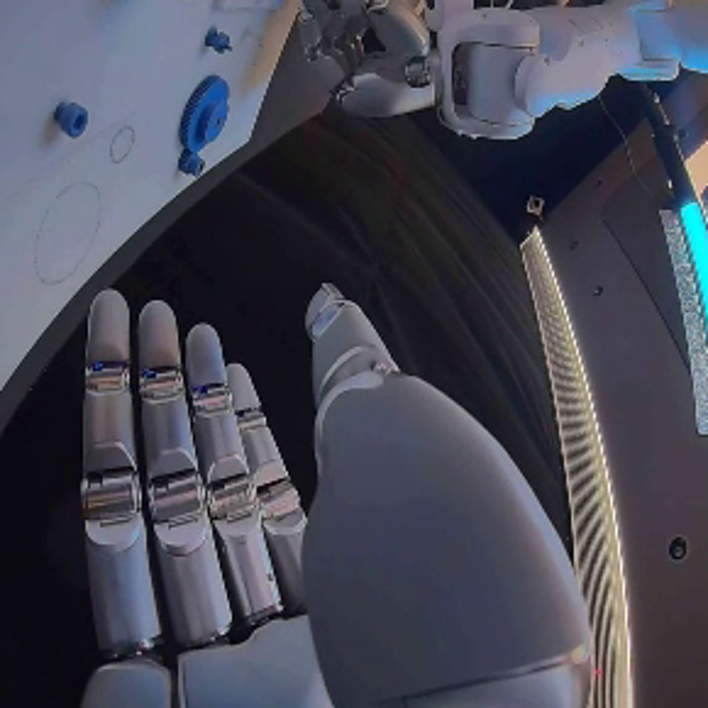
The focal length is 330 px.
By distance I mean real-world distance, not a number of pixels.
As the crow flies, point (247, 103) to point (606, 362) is six feet.
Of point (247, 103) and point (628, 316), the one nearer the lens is point (247, 103).
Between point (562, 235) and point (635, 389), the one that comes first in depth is point (635, 389).
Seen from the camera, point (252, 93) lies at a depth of one foot.
